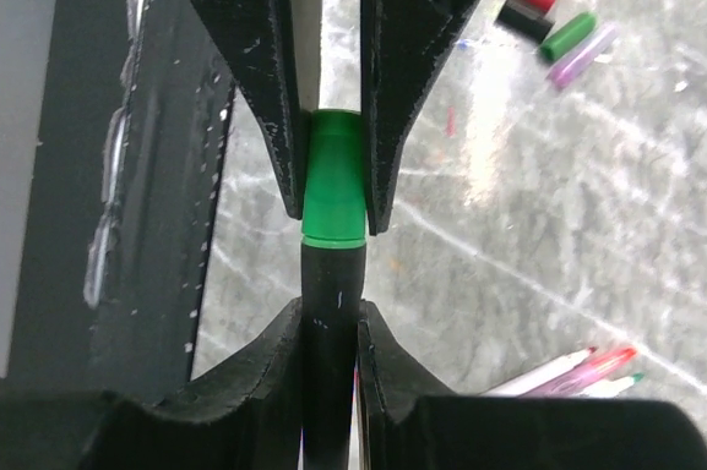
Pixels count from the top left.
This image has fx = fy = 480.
max dimension of the green pen cap located at (335, 205): 1.3 in.
the green pen cap located at (335, 205) physical width: 0.5 in.
camera depth of the green pen cap located at (335, 205): 4.5 in.
